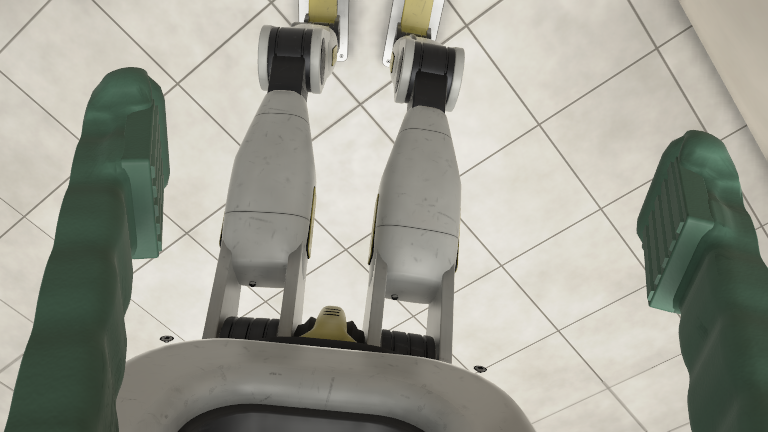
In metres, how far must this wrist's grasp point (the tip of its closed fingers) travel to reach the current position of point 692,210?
0.069

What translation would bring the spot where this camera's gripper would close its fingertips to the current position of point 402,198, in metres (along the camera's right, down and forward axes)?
(0.015, -0.005, 0.624)

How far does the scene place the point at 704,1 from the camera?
117.2cm

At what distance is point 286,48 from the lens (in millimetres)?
926

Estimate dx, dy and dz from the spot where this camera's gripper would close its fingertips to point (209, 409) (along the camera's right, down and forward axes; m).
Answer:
(-0.148, 0.173, 0.364)

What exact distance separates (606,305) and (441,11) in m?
0.971

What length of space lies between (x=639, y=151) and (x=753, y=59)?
0.528 m

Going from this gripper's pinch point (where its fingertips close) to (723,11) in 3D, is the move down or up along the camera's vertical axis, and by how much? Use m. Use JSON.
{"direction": "up", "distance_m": 0.316}

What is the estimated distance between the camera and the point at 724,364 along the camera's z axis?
0.111 metres

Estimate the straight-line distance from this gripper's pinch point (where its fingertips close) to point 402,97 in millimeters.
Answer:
796

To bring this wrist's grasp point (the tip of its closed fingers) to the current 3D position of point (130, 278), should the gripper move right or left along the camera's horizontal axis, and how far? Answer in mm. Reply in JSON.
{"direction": "left", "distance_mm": 56}

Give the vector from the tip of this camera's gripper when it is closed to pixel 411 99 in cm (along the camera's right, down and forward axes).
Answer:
(3.1, -14.7, 75.9)

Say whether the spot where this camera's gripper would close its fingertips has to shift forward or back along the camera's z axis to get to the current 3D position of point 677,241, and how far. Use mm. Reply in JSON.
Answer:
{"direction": "back", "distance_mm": 33}

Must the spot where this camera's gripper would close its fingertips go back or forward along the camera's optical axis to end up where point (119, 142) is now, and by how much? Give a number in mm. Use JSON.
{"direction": "back", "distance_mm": 38}

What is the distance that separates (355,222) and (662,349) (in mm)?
997

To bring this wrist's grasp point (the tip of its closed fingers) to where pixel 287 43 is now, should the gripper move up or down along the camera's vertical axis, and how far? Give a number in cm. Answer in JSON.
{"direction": "up", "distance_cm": 22.3}

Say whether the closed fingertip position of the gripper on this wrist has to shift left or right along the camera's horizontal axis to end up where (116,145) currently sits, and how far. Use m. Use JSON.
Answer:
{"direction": "left", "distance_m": 0.062}

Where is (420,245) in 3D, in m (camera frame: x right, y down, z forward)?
(0.043, 0.034, 0.781)

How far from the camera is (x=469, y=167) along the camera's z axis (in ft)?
5.401

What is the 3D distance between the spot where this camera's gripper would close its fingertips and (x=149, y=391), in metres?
0.405
